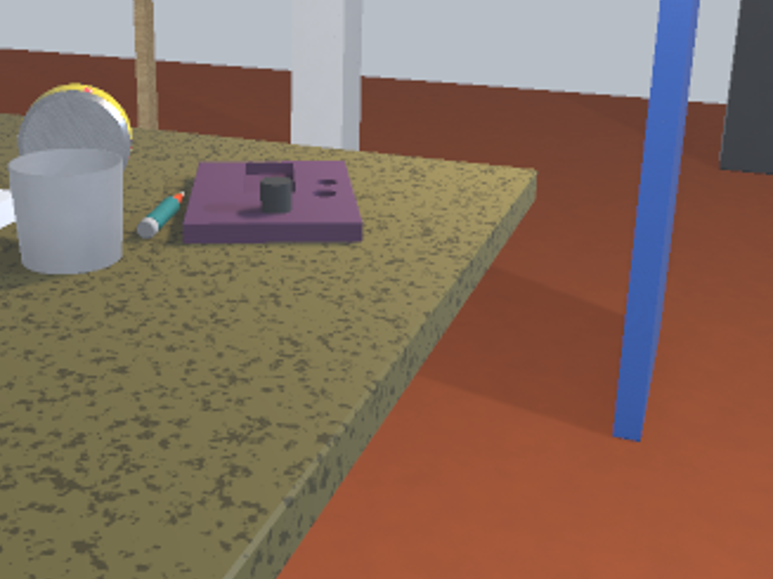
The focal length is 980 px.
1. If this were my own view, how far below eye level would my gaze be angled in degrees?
22
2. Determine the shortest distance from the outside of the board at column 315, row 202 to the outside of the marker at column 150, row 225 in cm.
0.7
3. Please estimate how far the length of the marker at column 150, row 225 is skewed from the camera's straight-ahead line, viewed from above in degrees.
4
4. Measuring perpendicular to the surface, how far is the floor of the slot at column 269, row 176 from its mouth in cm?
1.0
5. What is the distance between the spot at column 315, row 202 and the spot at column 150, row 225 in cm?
12.2
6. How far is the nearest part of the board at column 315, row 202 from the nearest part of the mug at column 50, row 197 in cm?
4.1
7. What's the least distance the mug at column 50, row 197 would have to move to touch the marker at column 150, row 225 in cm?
2.0
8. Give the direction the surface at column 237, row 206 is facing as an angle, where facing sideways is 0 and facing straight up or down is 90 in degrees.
90
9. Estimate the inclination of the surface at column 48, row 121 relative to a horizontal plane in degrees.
89
